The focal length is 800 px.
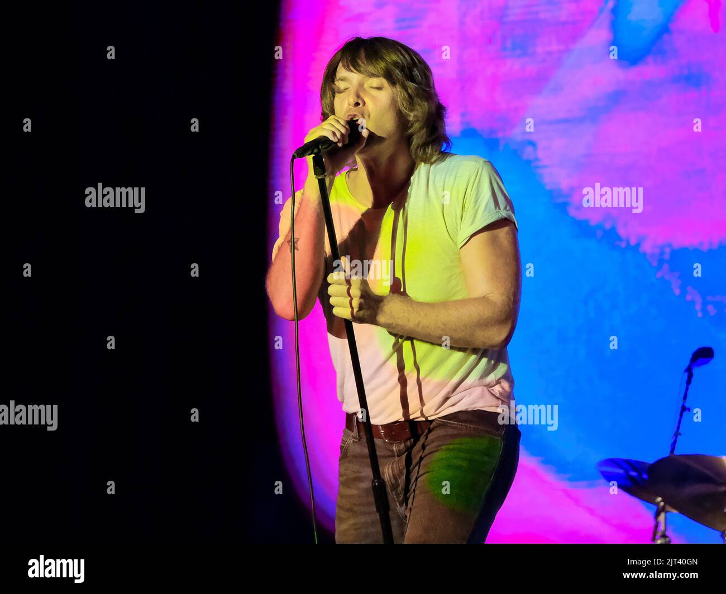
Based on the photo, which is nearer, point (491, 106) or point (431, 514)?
point (431, 514)

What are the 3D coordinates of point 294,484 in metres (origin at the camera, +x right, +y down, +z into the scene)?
(-0.24, 0.65, 2.76)

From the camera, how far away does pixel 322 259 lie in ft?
7.60

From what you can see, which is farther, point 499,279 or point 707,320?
point 707,320

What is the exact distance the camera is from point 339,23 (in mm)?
2732

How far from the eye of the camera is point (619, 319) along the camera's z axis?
266 cm

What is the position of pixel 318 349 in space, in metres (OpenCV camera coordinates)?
(-0.15, 0.18, 2.75)

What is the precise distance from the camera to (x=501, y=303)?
2135 mm

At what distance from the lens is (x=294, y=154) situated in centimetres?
210

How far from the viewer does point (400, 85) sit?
2389 millimetres

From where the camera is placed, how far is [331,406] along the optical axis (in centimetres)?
275

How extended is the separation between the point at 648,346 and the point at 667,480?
44 centimetres

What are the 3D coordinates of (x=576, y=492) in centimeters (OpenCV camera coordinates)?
(71, 65, 267)

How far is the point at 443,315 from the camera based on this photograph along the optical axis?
213 cm

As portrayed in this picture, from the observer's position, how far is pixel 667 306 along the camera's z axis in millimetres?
2672

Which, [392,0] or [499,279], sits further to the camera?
[392,0]

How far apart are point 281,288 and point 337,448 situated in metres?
0.67

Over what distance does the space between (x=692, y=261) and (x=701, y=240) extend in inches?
3.0

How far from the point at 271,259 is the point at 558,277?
0.98 meters

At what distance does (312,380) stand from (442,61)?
1166 millimetres

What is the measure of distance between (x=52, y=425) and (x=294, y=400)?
32.9 inches
